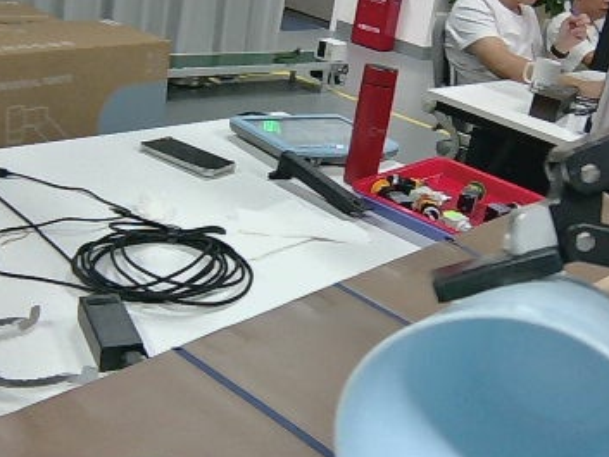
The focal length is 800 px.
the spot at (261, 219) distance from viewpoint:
125cm
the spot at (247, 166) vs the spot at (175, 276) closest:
The spot at (175, 276)
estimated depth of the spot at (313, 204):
135cm
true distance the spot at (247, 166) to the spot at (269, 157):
6cm
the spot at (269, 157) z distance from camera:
150cm
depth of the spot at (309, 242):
121cm
